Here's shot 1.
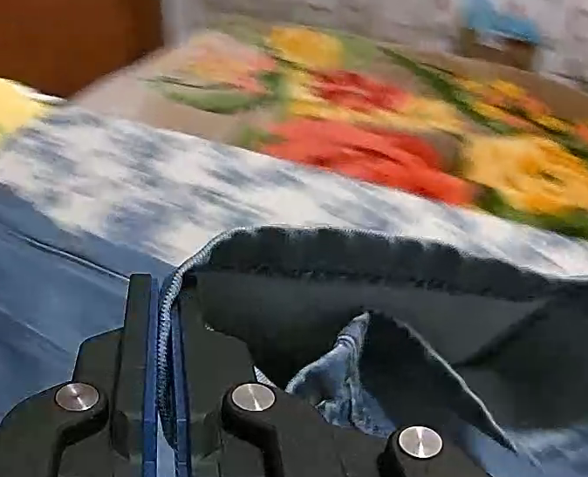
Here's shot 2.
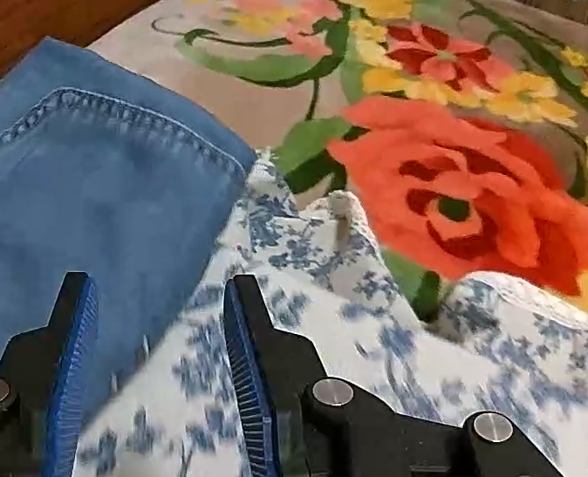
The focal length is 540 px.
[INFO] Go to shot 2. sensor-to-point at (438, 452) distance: 3.1 inches
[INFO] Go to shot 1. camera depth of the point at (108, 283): 13.4 inches
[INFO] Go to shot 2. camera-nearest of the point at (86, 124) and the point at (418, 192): the point at (86, 124)
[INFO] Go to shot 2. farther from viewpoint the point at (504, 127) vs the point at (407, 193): the point at (504, 127)
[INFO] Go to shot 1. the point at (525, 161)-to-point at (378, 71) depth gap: 11.1 inches
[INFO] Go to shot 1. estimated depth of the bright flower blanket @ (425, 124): 44.1 inches
